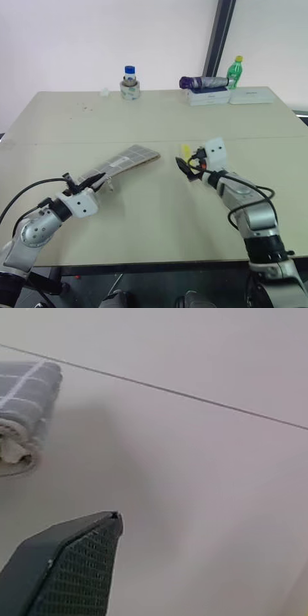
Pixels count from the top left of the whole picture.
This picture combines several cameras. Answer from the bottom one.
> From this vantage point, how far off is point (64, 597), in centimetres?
7.3 centimetres.
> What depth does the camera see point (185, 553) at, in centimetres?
18.4 centimetres.
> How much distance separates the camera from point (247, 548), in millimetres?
182 millimetres.
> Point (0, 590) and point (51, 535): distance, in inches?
0.7 inches.
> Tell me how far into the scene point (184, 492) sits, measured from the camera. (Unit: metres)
0.213 metres.
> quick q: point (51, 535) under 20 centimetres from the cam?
Yes.
